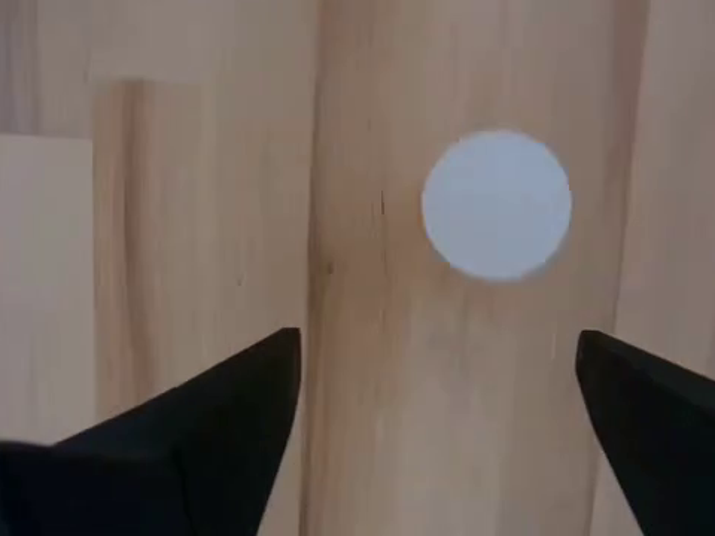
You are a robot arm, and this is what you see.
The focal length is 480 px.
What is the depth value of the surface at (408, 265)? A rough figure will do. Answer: 8 in
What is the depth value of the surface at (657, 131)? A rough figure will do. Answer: 8 in
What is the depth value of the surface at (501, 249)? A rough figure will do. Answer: 6 in
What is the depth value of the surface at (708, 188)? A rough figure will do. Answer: 8 in
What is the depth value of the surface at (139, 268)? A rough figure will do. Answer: 9 in
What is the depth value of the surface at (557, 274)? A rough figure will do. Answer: 8 in
